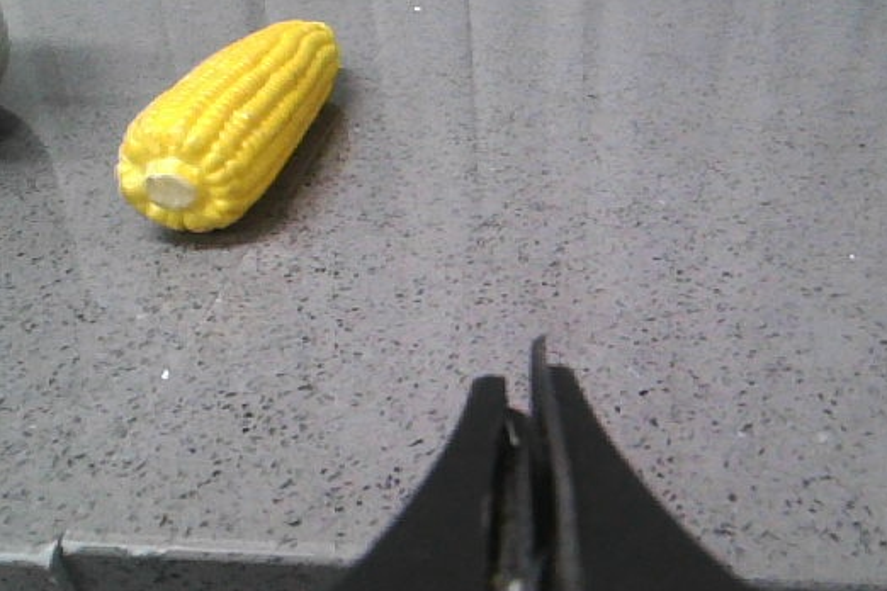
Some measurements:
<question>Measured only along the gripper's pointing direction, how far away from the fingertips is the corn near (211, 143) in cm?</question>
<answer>About 17.8 cm.</answer>
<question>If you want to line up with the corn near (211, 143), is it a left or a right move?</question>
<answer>Left.</answer>
